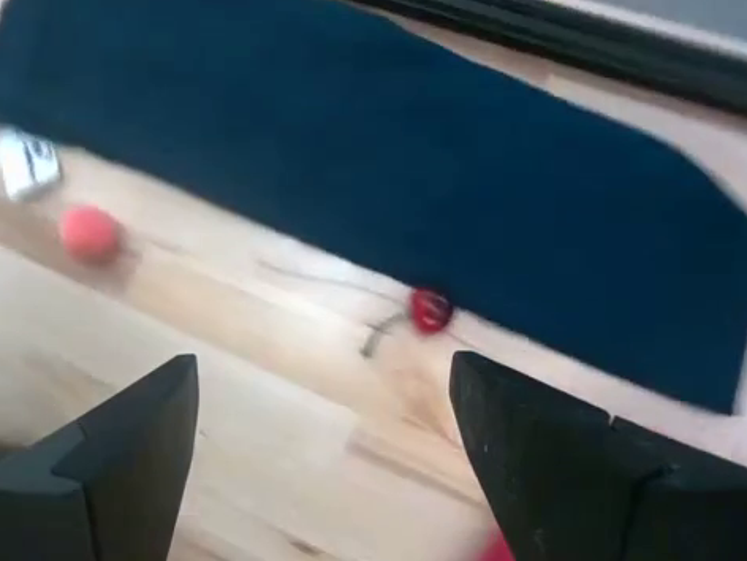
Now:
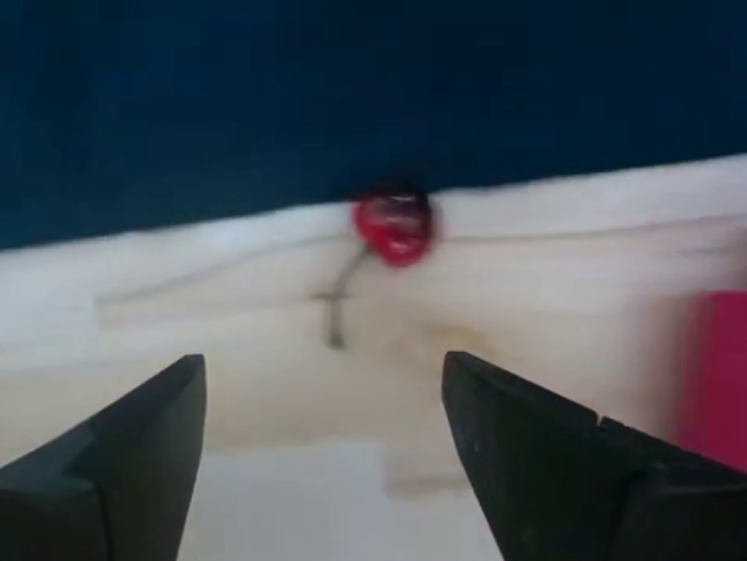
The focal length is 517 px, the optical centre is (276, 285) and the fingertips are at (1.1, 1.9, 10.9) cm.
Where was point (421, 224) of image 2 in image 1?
[443, 317]
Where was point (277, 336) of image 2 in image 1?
[336, 333]
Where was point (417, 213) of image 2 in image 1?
[444, 310]
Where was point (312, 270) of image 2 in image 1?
[373, 310]
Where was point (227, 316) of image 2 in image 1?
[317, 307]
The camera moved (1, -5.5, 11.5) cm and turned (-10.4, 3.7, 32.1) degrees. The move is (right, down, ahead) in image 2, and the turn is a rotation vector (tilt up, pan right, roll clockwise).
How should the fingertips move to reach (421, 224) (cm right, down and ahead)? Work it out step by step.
Same point in image 1: (443, 317)
Lens distortion: small
With the camera's turn undone = (443, 317) rotated by (10.4, -3.7, -32.1) degrees = (377, 143)
Parallax in y = 143 - 224 = -81 px
Pixels from centre = 143 - 285 = -142 px
Depth = (focal length * move down - pixels from centre * move ahead) / parallax = (517 * (-5.5) - (-142) * 11.5) / (-81) = (-2843.5 - (-1633)) / (-81) = -1210.5 / (-81) = 14.9 cm
Right of the camera = (x - centre x) * depth / focal length = (421 - 276) * 14.9 / 517 = 4.2 cm
Down from the camera = (y - centre y) * depth / focal length = (224 - 285) * 14.9 / 517 = -1.8 cm
From the fingertips = (right, down, depth) - fingertips = (4.2, -1.8, 14.9) - (1.1, 1.9, 10.9) = (3.1, -3.7, 4.0) cm
Would the fingertips close on that exact spot? no
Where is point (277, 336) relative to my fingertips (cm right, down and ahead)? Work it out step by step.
Same point in image 1: (336, 333)
Lens distortion: small
With the camera's turn undone = (336, 333) rotated by (10.4, -3.7, -32.1) degrees = (295, 214)
Parallax in y = 214 - 336 = -122 px
Pixels from centre = 214 - 285 = -71 px
Depth = (focal length * move down - pixels from centre * move ahead) / parallax = (517 * (-5.5) - (-71) * 11.5) / (-122) = (-2843.5 - (-816.5)) / (-122) = -2027 / (-122) = 16.6 cm
Right of the camera = (x - centre x) * depth / focal length = (277 - 276) * 16.6 / 517 = 0.0 cm
Down from the camera = (y - centre y) * depth / focal length = (336 - 285) * 16.6 / 517 = 1.6 cm
From the fingertips = (right, down, depth) - fingertips = (0.0, 1.6, 16.6) - (1.1, 1.9, 10.9) = (-1.1, -0.3, 5.7) cm
Would the fingertips close on that exact spot? no
